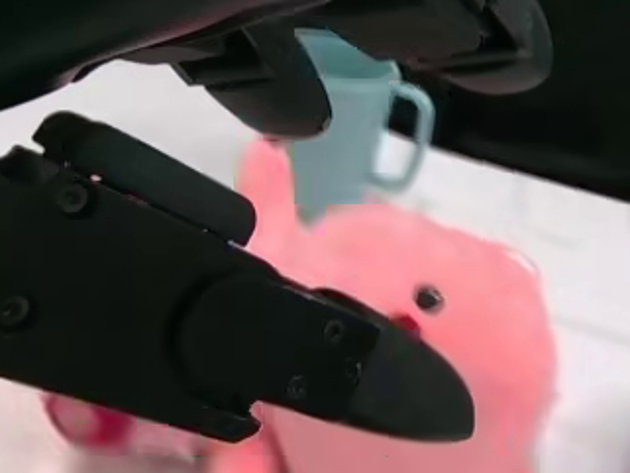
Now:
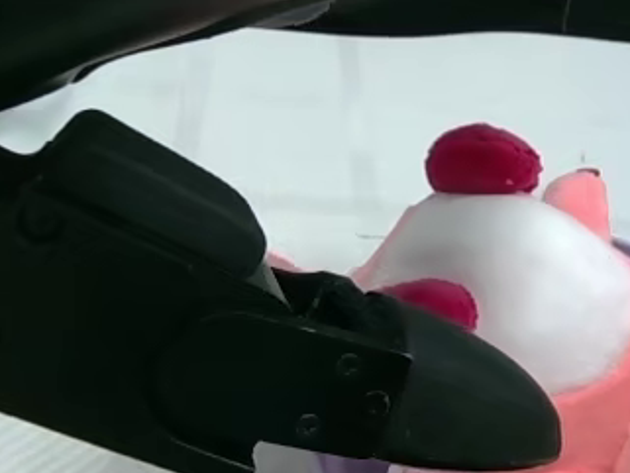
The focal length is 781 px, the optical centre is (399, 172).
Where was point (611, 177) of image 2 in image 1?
out of view
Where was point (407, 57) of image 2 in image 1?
out of view
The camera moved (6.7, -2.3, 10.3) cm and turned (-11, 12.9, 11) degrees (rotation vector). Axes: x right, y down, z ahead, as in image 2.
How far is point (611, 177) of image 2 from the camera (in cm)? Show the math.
Same point in image 1: out of view, so can't triangulate
Estimated depth ≈ 43.4 cm
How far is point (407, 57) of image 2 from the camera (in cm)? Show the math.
Same point in image 1: out of view, so can't triangulate
Estimated depth ≈ 50.9 cm
